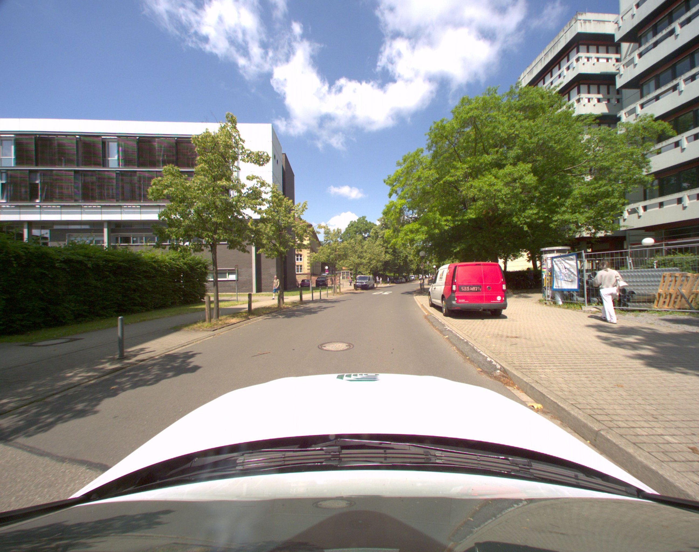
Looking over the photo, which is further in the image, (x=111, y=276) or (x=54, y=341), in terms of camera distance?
(x=111, y=276)

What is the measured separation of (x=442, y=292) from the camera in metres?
9.04

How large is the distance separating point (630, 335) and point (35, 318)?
15.5m

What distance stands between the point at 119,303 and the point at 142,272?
1.86m

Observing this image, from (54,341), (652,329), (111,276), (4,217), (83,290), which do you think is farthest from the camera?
(4,217)

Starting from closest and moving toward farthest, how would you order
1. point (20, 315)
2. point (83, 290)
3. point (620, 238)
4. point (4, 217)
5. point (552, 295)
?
1. point (20, 315)
2. point (83, 290)
3. point (552, 295)
4. point (4, 217)
5. point (620, 238)

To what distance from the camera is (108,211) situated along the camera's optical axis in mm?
25695

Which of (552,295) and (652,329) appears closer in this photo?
(652,329)

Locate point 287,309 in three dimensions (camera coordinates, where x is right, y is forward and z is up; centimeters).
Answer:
(-333, 1306, -172)

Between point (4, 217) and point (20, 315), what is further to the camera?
point (4, 217)

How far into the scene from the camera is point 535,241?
62.8 ft

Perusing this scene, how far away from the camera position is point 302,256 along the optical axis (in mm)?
55312

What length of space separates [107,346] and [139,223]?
27605 mm

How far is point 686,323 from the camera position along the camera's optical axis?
6476 mm

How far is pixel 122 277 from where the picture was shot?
10.9 metres

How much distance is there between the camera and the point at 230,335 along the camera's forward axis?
7.22 m

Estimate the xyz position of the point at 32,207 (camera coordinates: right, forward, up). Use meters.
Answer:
(-30.93, 25.16, 6.34)

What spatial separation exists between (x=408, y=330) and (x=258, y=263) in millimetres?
23758

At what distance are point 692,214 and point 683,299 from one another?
20264 millimetres

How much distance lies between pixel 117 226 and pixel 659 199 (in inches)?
1983

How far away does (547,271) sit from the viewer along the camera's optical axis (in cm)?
1161

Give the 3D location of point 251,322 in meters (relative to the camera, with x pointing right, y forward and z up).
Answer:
(-3.59, 9.14, -1.67)

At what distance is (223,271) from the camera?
2759 cm
